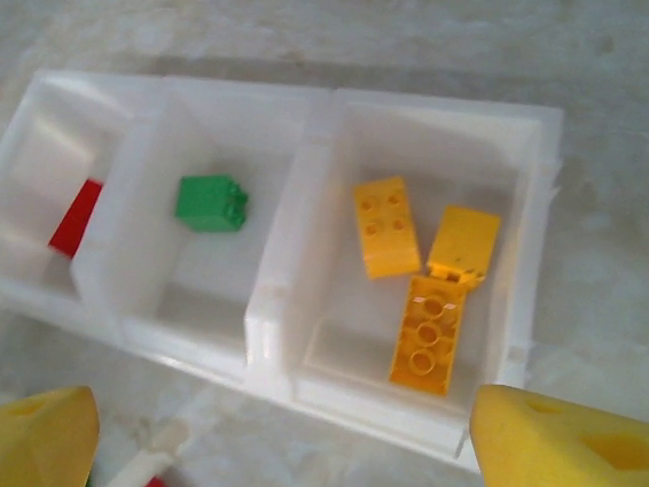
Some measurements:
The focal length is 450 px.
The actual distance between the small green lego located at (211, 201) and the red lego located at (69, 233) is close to 5 inches.
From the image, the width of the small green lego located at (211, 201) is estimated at 2 inches.
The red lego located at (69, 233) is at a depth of 14 inches.
